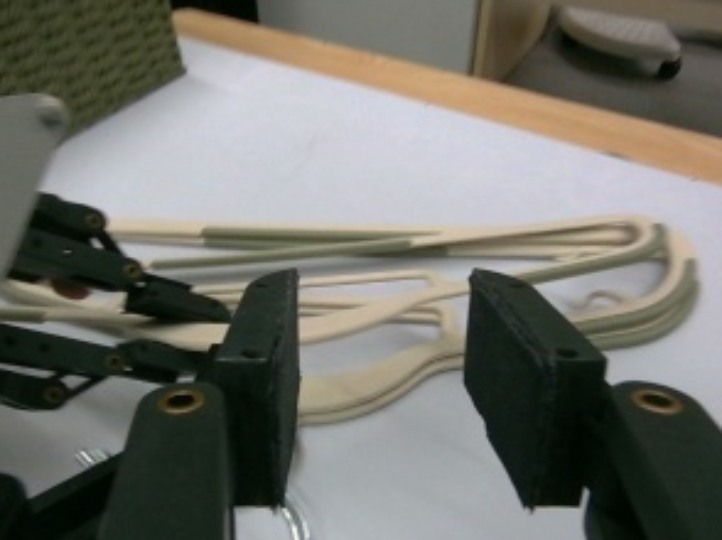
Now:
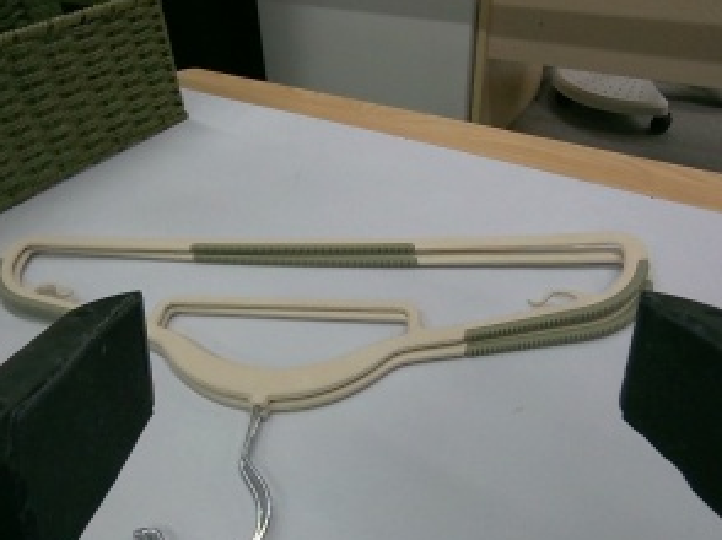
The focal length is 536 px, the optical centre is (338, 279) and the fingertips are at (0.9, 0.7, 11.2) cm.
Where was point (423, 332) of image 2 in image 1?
[458, 336]
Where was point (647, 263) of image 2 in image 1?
[694, 262]
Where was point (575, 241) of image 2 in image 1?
[614, 231]
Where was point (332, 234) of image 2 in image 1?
[353, 217]
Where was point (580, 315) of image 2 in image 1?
[626, 320]
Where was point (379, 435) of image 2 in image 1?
[417, 453]
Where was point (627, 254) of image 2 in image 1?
[672, 249]
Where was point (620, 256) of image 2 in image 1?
[663, 251]
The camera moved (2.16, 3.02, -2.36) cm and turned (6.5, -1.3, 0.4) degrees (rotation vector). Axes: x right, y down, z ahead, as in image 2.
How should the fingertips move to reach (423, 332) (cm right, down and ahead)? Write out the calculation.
In image 1: (458, 336)
Lens distortion: small
Corrected for the turn = (458, 336) rotated by (-6.5, 1.3, -0.4) degrees = (474, 398)
Shift in y = 398 - 332 = 66 px
Pixels from centre = 398 - 279 = 119 px
Depth = (focal length × move down - pixels from centre × move ahead) / shift = (536 × 3.02 - 119 × (-2.36)) / 66 = (1618.72 - (-280.84)) / 66 = 1899.56 / 66 = 28.8 cm
Right of the camera = (x - centre x) × depth / focal length = (423 - 338) × 28.8 / 536 = 4.6 cm
Down from the camera = (y - centre y) × depth / focal length = (332 - 279) × 28.8 / 536 = 2.8 cm
From the fingertips = (right, down, depth) - fingertips = (4.6, 2.8, 28.8) - (0.9, 0.7, 11.2) = (3.7, 2.1, 17.6) cm
If I closed now, would that point be between the fingertips? no
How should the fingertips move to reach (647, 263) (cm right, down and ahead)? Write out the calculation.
In image 1: (694, 262)
Lens distortion: small
Corrected for the turn = (694, 262) rotated by (-6.5, 1.3, -0.4) degrees = (713, 321)
Shift in x = 713 - 647 = 66 px
Pixels from centre = 713 - 338 = 375 px
Depth = (focal length × move right - pixels from centre × move ahead) / shift = (536 × 2.16 - 375 × (-2.36)) / 66 = (1157.76 - (-885)) / 66 = 2042.76 / 66 = 31.0 cm
Right of the camera ≈ 18.1 cm
Down from the camera ≈ -0.9 cm
From the fingertips = (right, down, depth) - fingertips = (18.1, -0.9, 31.0) - (0.9, 0.7, 11.2) = (17.2, -1.6, 19.8) cm
If I closed now, would that point be between the fingertips? no
